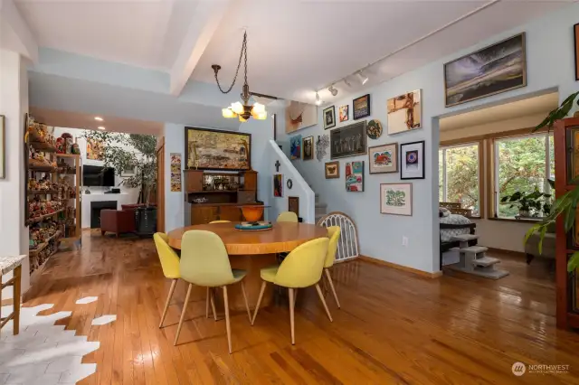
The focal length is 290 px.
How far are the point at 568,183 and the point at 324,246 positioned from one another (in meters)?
1.96

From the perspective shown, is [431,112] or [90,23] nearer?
[90,23]

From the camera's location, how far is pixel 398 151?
4.25 meters

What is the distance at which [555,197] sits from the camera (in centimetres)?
242

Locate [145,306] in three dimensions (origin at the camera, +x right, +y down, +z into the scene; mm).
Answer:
(-1423, 1129, 2848)

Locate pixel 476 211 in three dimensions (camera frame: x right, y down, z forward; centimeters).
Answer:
(380, 40, 588)

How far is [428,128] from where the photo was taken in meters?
3.88

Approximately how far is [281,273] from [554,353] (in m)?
1.95

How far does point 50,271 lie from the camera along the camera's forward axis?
161 inches

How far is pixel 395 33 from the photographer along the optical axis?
318 centimetres

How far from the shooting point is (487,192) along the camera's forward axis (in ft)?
18.5

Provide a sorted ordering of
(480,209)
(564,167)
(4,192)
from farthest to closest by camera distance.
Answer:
(480,209) > (4,192) > (564,167)

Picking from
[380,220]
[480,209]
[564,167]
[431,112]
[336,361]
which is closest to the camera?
[336,361]

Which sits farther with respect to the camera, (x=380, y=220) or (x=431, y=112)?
(x=380, y=220)

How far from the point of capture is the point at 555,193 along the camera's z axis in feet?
7.91

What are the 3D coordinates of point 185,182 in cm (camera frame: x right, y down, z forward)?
(-194, -19, 540)

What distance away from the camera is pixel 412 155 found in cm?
406

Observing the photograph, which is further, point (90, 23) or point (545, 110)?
point (545, 110)

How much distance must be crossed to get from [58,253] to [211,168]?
10.2 ft

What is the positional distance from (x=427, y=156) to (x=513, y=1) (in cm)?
179

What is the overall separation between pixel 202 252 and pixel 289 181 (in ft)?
11.6

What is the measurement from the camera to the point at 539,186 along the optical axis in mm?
5125

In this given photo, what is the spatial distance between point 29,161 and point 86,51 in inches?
59.2
